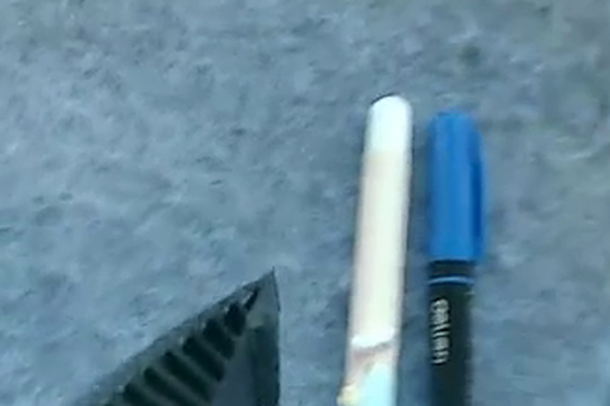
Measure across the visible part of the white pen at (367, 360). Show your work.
Physical size ≈ 1.2 cm
Opposite edges: (348, 359), (397, 362)
Size in the image = √((397 - 348)² + (362 - 359)²) = 49 px
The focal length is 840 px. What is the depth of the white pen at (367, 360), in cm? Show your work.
Distance = focal length × physical size / size in the image = 840 × 1.2 / 49 = 20.6 cm
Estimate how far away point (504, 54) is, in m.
0.248
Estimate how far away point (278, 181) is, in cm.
23.2
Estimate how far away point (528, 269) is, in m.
0.225
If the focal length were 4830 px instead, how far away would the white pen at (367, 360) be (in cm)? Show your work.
Distance = focal length × physical size / size in the image = 4830 × 1.2 / 49 = 118.3 cm
